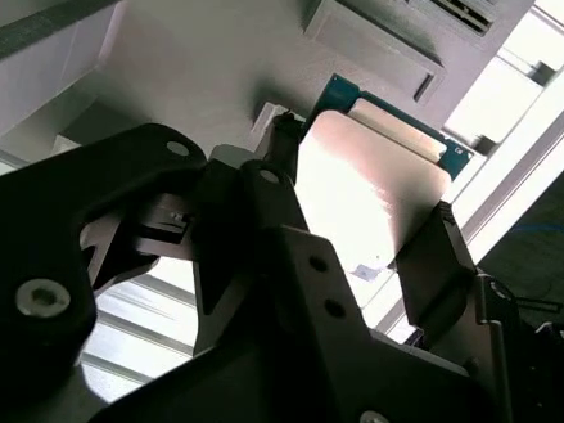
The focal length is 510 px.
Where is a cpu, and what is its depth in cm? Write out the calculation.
Location: (360, 178)
Edges: (299, 148), (416, 228)
Apparent span = sqrt((416 - 299)**2 + (228 - 148)**2) = 142 px
Actual span ~ 4.2 cm
Distance = focal length * actual span / apparent span = 510 * 4.2 / 142 = 15.1 cm
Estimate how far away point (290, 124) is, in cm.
14.6
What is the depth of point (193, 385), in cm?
6.6
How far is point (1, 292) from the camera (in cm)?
6.3
